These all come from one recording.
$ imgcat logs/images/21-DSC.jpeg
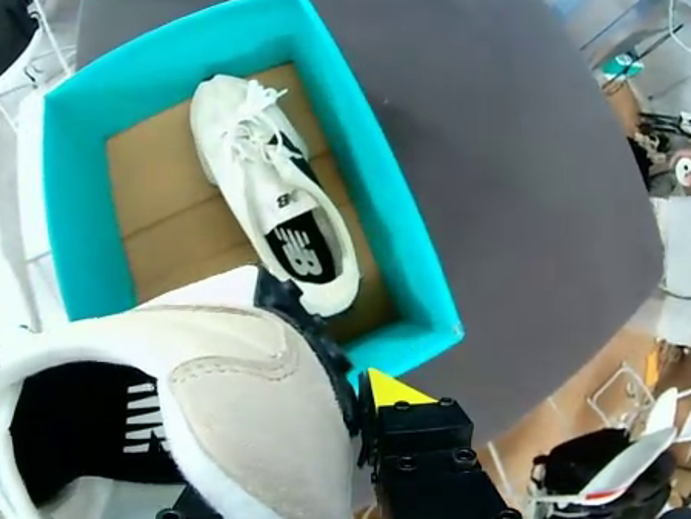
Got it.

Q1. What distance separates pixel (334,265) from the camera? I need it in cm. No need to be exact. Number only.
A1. 32

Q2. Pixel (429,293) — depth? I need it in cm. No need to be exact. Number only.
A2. 26

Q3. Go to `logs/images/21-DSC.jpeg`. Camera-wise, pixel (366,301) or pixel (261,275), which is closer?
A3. pixel (261,275)

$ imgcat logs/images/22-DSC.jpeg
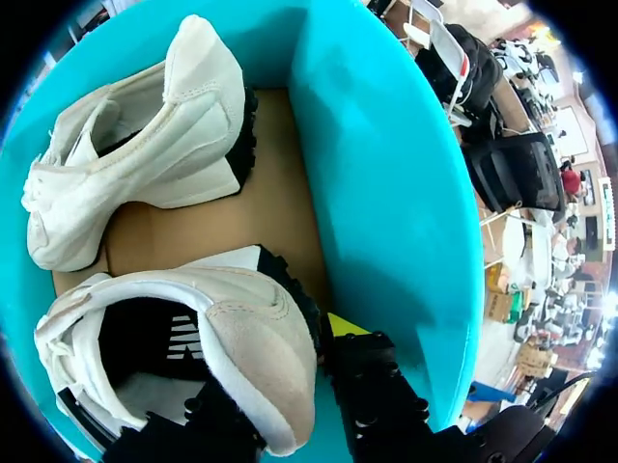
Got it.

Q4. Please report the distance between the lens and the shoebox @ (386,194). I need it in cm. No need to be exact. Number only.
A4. 8

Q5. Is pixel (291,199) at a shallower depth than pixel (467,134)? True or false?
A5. True.

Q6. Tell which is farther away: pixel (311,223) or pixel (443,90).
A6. pixel (443,90)

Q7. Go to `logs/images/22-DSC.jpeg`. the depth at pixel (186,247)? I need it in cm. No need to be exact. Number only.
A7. 15

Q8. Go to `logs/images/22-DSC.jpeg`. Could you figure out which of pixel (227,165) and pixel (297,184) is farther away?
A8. pixel (297,184)

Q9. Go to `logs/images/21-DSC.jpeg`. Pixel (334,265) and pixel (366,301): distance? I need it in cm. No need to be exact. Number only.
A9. 7

